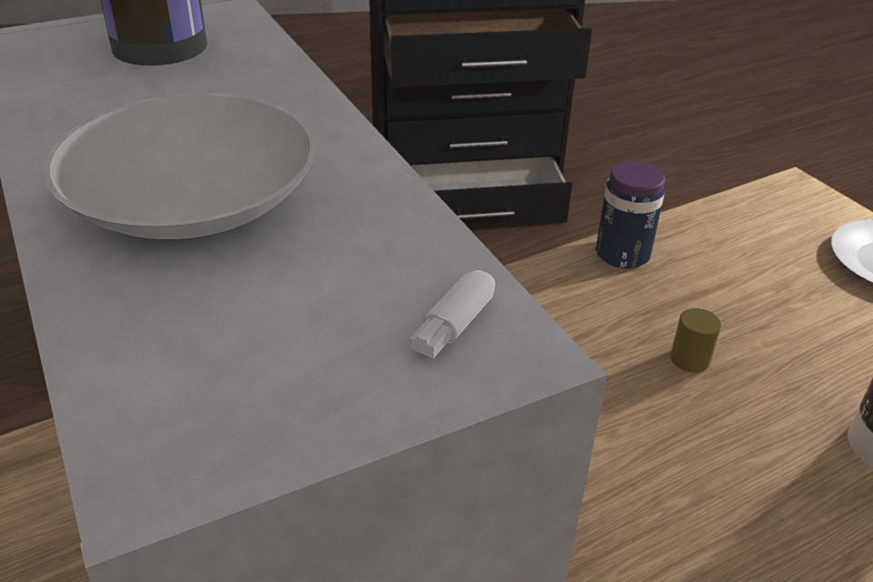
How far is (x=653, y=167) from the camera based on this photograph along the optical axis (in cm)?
113.7

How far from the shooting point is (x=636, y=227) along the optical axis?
44.52 inches

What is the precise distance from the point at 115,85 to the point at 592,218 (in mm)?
2093

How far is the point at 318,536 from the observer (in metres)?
0.338

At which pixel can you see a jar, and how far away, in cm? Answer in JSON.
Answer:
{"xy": [630, 214], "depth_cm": 111.9}

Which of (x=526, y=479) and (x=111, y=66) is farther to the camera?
(x=111, y=66)

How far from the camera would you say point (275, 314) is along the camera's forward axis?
1.290 ft

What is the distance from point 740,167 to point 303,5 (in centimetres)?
200.1

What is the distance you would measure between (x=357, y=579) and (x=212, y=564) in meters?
0.074

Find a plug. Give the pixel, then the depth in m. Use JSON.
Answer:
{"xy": [453, 313], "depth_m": 0.375}

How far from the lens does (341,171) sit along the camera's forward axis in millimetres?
492

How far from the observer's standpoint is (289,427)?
13.38 inches

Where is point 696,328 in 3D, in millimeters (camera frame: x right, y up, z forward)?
(297, -43, 989)

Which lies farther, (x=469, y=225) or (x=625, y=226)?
(x=469, y=225)

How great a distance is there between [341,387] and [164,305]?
0.328 feet

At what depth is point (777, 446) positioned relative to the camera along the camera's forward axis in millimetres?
936

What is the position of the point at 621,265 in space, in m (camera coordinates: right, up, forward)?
(0.250, 0.035, 1.170)

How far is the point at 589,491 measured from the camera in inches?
34.74

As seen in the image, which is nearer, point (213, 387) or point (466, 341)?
point (213, 387)
